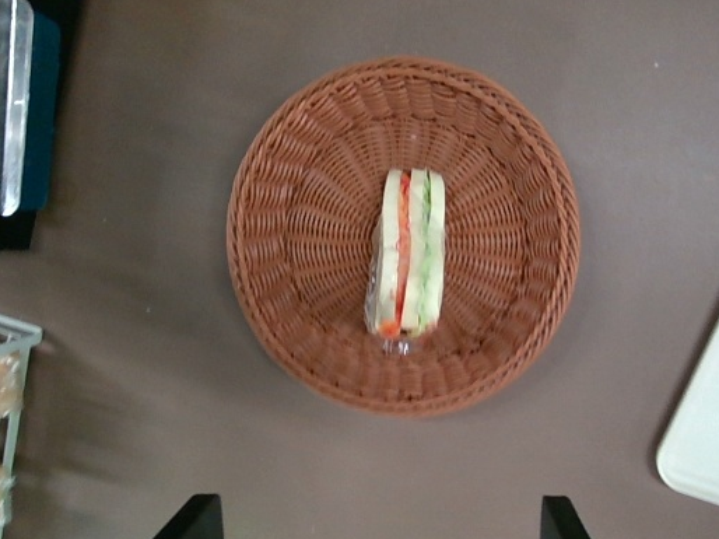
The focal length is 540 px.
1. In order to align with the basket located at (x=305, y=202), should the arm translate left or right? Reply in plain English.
From the hand's current position, the basket located at (x=305, y=202) is to the left.
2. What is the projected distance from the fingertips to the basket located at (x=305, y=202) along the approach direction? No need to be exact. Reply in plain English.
Depth-wise, along the approach, the basket located at (x=305, y=202) lies in front of the fingers by 348 millimeters.
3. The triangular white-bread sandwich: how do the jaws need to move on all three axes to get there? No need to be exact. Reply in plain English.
The TCP reaches the triangular white-bread sandwich after a tool-frame translation of 3 millimeters right, 89 millimeters up and 282 millimeters forward.
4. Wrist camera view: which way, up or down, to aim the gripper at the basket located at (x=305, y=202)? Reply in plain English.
In this camera frame, the fingers aim at the basket located at (x=305, y=202) once they move up.
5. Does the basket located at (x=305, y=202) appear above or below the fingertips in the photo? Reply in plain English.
In the photo, the basket located at (x=305, y=202) is above the fingertips.
